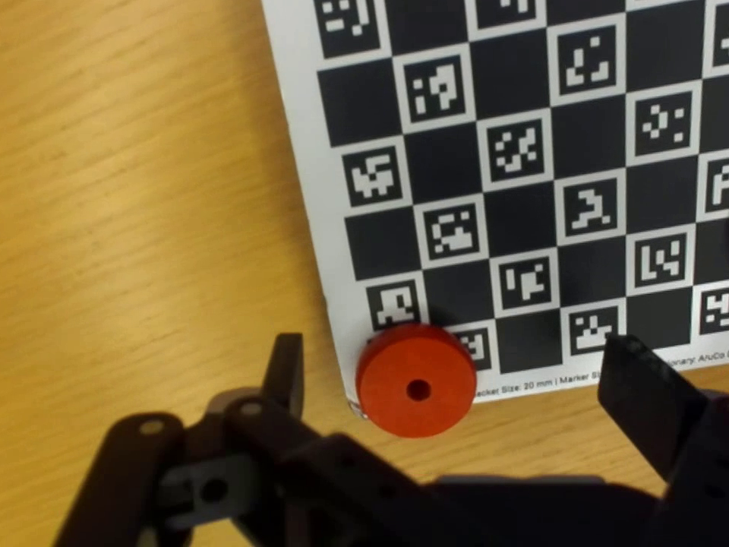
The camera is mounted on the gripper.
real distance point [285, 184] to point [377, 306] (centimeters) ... 4.6
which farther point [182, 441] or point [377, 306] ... point [377, 306]
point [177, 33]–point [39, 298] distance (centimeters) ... 9.3
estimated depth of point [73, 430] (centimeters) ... 18.9
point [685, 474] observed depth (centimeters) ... 9.0
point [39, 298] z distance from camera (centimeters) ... 17.5
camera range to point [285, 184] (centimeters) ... 16.7
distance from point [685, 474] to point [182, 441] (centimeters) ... 8.7
